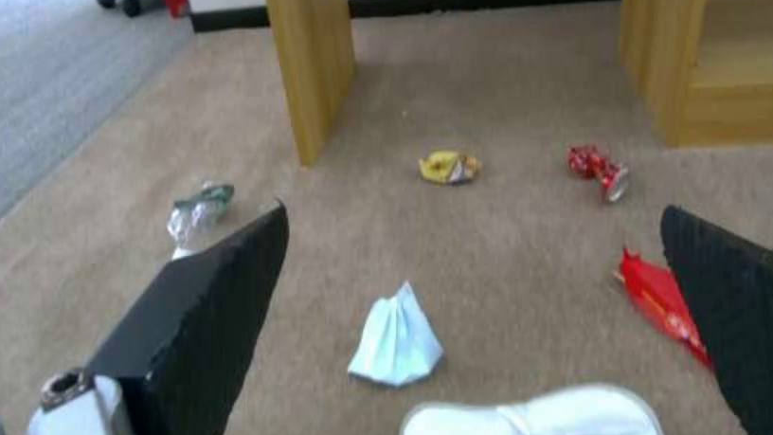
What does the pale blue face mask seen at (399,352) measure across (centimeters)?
about 10.4 centimeters
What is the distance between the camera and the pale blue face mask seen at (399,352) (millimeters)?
about 541 millimeters
